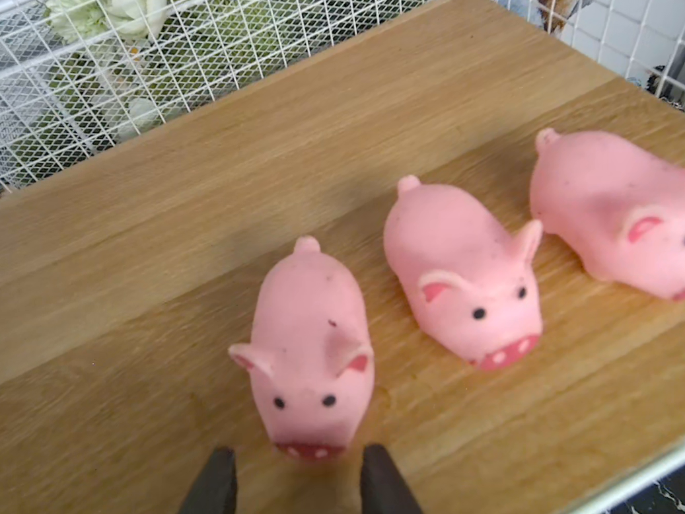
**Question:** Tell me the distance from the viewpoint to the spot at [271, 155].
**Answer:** Roughly 0.175 meters from the viewpoint.

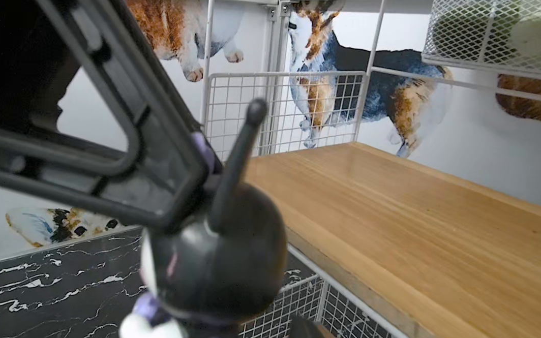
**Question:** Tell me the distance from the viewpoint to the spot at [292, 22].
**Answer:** Roughly 0.726 meters from the viewpoint.

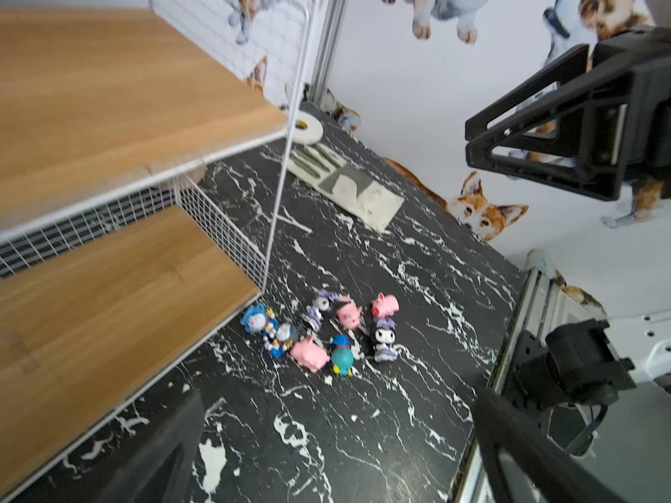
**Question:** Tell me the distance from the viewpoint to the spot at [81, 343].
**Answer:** Roughly 0.303 meters from the viewpoint.

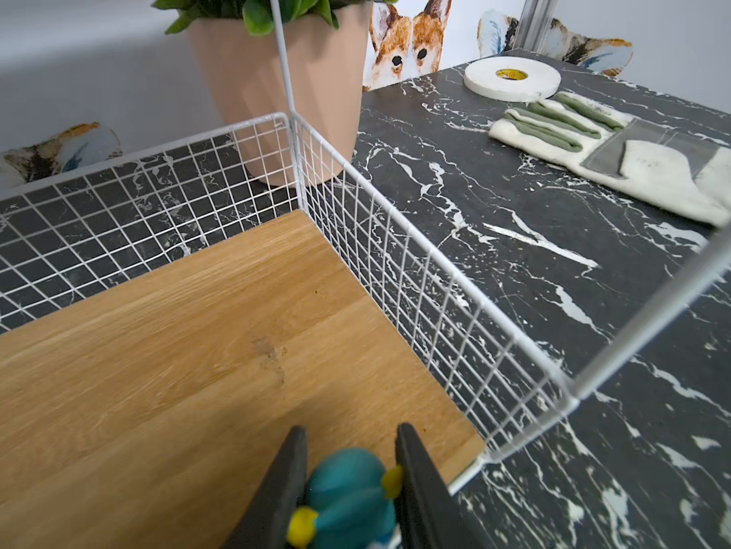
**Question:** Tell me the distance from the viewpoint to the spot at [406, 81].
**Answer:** Roughly 0.432 meters from the viewpoint.

